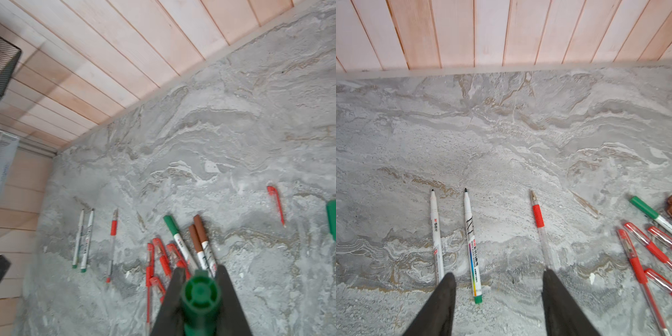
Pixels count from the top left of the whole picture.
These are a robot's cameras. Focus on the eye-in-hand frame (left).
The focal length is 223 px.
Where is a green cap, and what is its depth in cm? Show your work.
Pixel: (200, 298)
Edge pixels: (182, 312), (219, 312)
Apparent size = 219 - 182 = 37 px
Real size ≈ 1.2 cm
Distance = focal length * real size / apparent size = 223 * 1.2 / 37 = 7.2 cm
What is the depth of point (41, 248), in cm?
66.4
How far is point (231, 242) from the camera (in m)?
0.33
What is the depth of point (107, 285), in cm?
45.1
